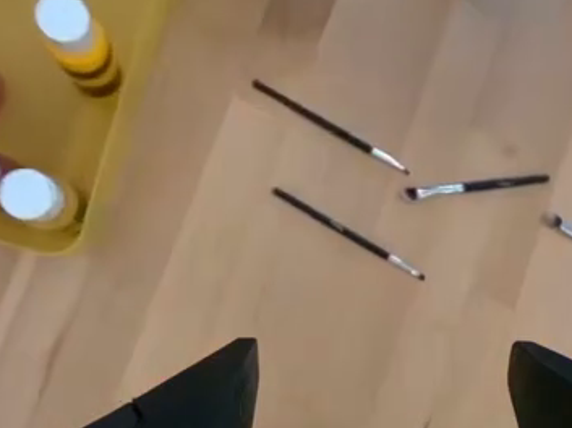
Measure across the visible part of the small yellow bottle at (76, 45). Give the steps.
Actual size ≈ 3.2 cm
Edges: (57, 60), (101, 27)
Apparent size = sqrt((101 - 57)^2 + (60 - 27)^2) = 55 px
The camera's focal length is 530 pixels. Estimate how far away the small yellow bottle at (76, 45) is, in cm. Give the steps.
Depth = focal length * actual size / apparent size = 530 * 3.2 / 55 = 30.8 cm
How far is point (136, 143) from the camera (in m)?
0.383
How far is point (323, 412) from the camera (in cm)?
41.4
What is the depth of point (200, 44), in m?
0.393
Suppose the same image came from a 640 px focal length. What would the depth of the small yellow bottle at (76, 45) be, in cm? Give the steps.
Depth = focal length * actual size / apparent size = 640 * 3.2 / 55 = 37.2 cm
